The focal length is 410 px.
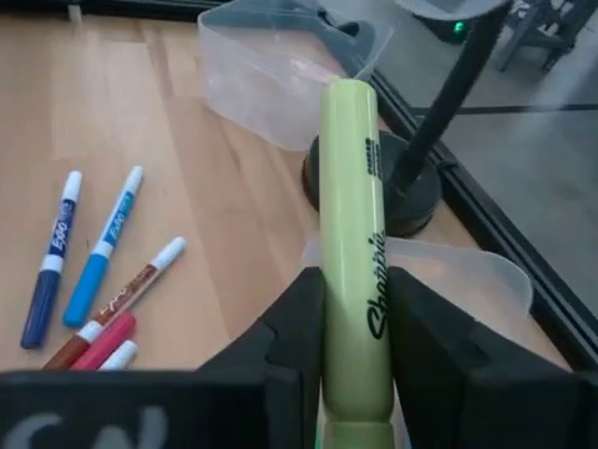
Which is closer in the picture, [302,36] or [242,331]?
[242,331]

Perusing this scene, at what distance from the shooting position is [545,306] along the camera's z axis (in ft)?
1.08

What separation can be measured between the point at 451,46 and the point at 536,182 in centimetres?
143.4

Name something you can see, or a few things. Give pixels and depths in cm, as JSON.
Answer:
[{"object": "yellow-green Sharpie highlighter", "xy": [349, 237], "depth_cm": 10.2}]

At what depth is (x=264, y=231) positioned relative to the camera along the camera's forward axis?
0.32m

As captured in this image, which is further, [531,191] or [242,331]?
[531,191]

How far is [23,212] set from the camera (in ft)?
0.91

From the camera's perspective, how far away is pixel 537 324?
1.078 ft

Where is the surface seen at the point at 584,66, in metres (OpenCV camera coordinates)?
(2.459, -1.356, 3.375)

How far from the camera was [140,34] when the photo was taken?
1.537ft

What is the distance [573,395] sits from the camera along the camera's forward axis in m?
0.04

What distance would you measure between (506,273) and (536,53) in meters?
3.56

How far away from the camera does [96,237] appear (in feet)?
0.92

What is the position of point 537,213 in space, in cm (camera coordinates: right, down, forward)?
(110.7, -4.9, 183.4)

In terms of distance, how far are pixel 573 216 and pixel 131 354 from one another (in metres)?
2.18

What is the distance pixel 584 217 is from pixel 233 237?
7.031 feet

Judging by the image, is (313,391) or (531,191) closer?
(313,391)

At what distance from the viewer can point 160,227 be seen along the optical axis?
299mm
